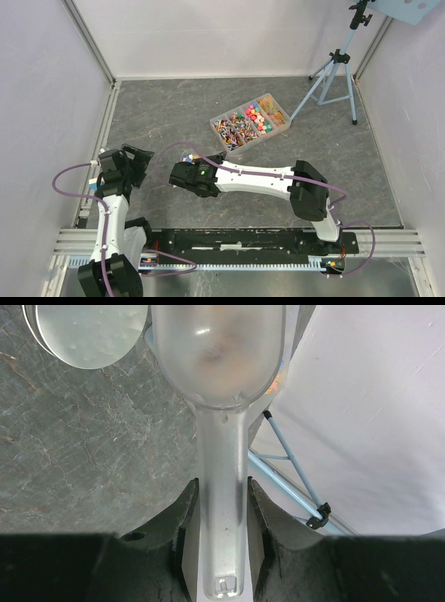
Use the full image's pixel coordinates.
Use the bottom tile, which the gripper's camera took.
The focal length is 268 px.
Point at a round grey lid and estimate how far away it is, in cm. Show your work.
Pixel: (92, 333)
Endpoints: (34, 336), (139, 336)
Span in the image = 139 - 34 = 105 px
Real span ≈ 7.5 cm
Distance from the camera = focal length × real span / span in the image = 268 × 7.5 / 105 = 19.1 cm
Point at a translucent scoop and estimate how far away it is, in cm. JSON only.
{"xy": [221, 361], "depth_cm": 11.4}
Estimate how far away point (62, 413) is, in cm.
22.3
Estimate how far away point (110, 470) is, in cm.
33.7
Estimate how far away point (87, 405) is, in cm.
23.9
